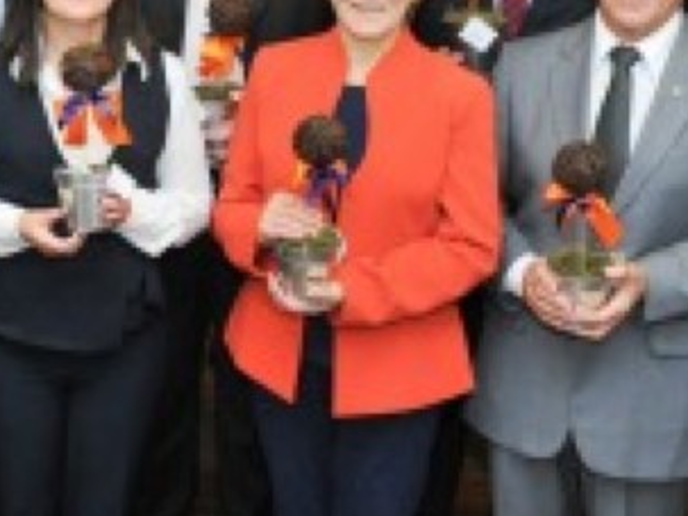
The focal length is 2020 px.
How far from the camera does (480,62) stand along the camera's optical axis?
12.6 feet

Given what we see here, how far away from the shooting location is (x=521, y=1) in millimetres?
3927

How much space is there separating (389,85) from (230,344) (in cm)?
59

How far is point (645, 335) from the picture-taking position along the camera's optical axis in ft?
11.6

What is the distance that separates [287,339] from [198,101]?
1.60 ft

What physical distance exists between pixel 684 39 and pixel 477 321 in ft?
2.23

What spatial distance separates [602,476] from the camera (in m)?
3.59

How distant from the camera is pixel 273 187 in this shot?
3492 millimetres

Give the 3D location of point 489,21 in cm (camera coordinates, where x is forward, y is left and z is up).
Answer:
(376, -26, 43)

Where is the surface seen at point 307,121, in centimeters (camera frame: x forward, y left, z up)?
(325, 6, 22)

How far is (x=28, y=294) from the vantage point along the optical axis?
11.5 ft

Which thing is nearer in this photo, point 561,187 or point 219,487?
point 561,187

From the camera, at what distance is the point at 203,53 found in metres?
3.71

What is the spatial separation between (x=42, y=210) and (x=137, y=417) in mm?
442

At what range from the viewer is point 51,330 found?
11.5 feet

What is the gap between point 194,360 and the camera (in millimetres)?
4025

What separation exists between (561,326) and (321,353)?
1.40 ft

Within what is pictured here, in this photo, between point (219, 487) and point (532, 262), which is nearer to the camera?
point (532, 262)

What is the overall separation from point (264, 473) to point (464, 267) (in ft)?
2.86

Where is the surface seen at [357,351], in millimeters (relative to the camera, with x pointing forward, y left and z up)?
(3519, -21, -159)
